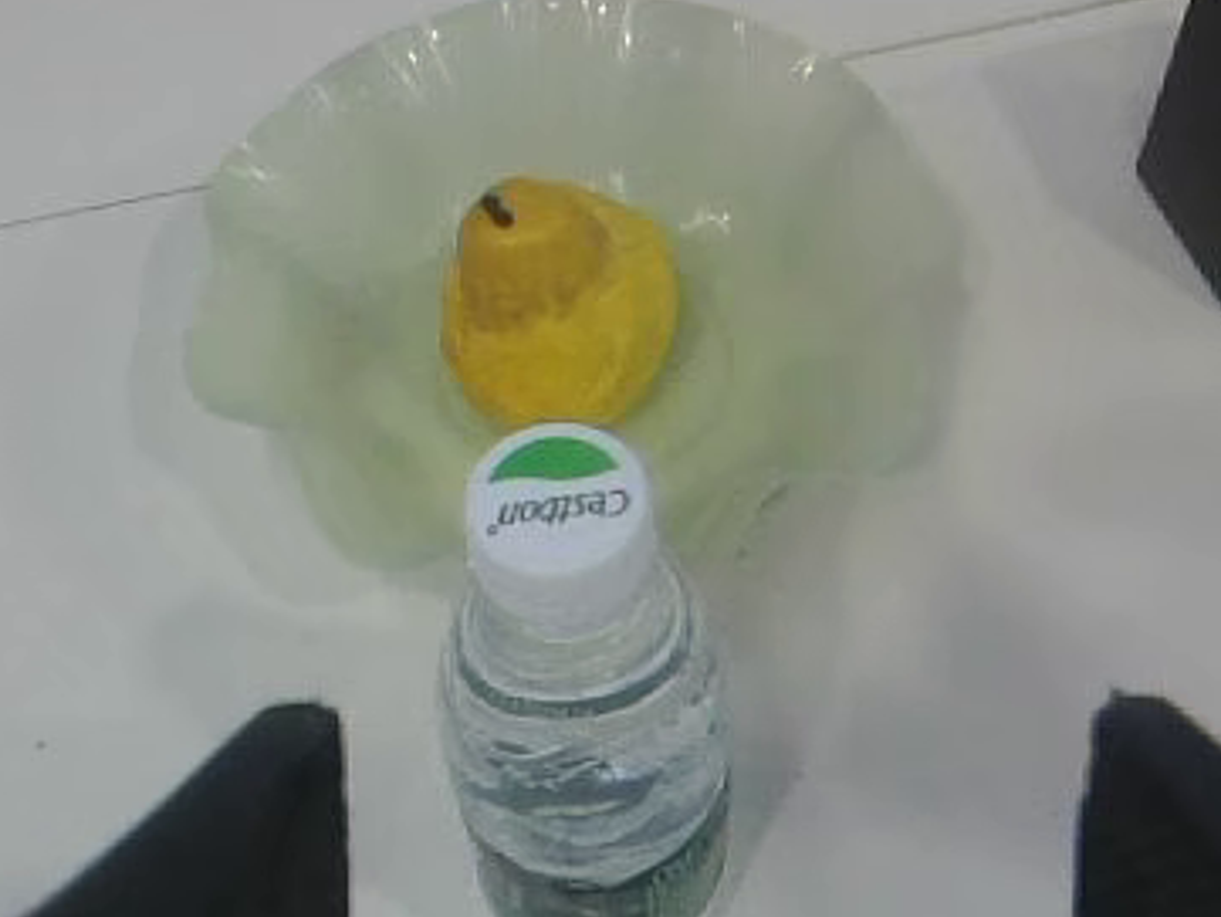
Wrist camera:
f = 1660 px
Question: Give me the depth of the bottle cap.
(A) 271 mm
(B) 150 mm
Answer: A

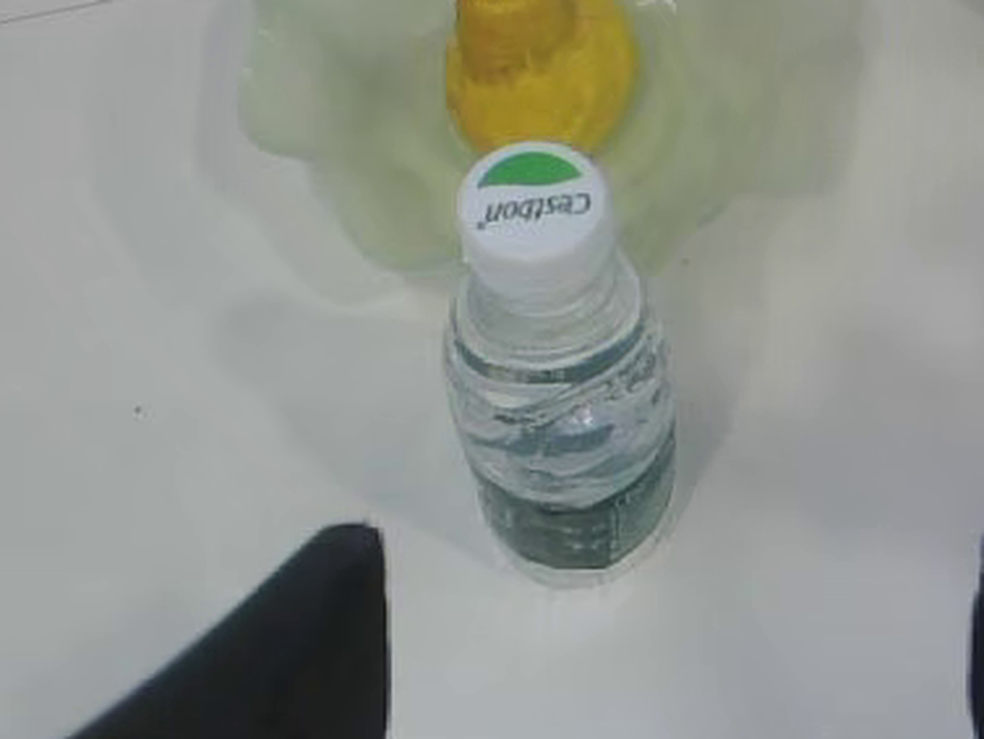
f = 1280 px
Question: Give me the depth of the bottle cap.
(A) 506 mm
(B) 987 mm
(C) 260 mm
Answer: C

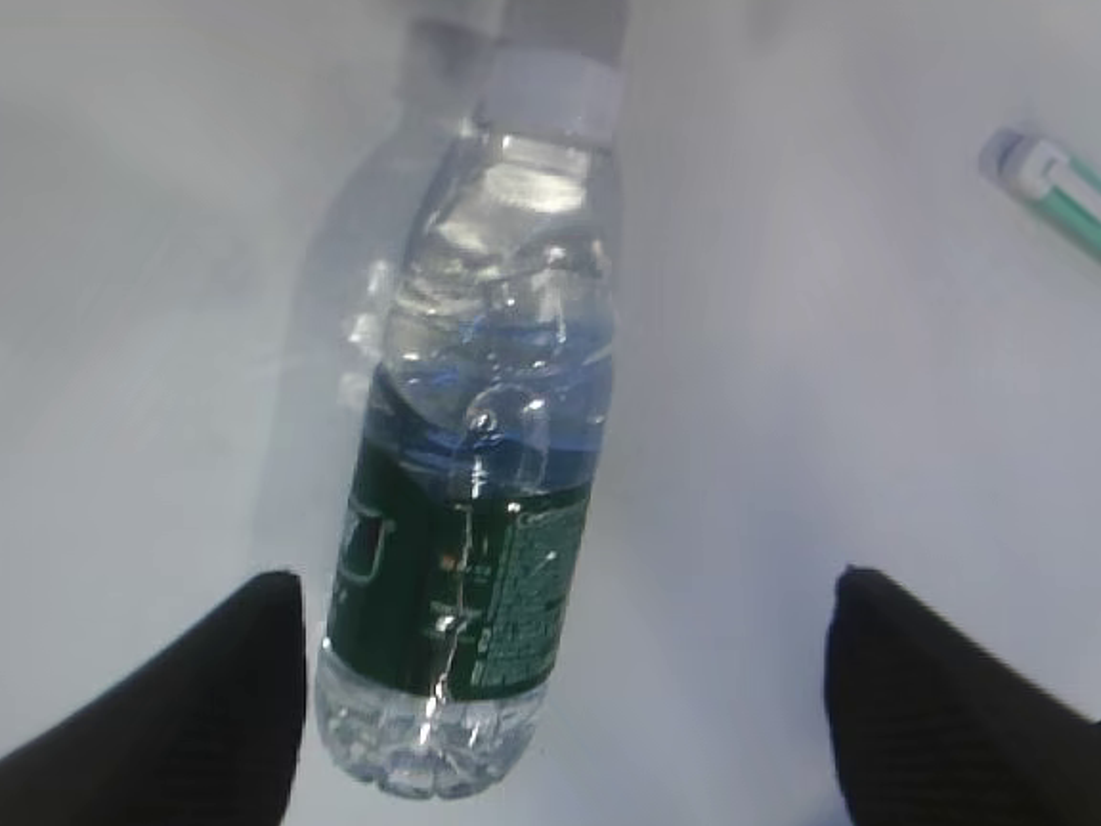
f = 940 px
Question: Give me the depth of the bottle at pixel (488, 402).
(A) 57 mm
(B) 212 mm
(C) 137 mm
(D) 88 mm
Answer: B

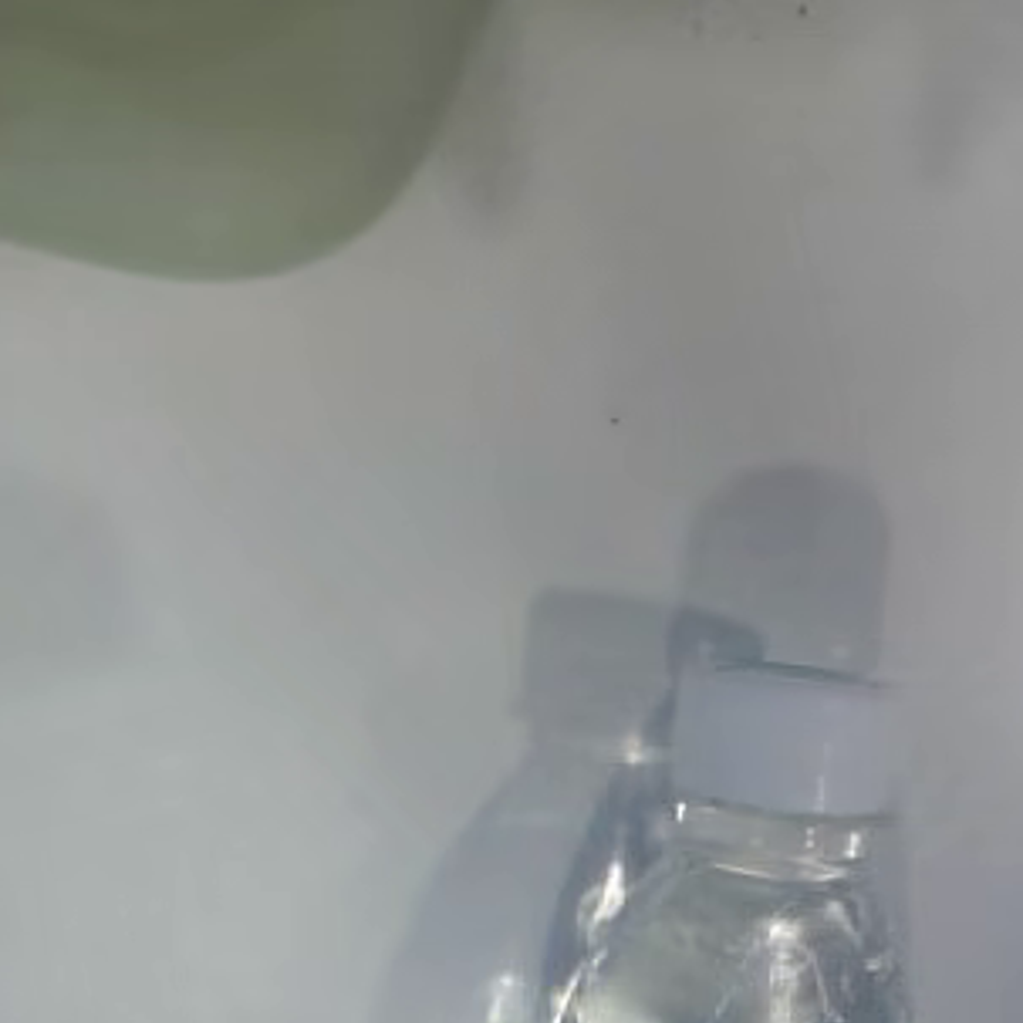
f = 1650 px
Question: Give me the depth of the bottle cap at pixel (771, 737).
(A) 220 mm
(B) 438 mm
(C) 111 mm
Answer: A

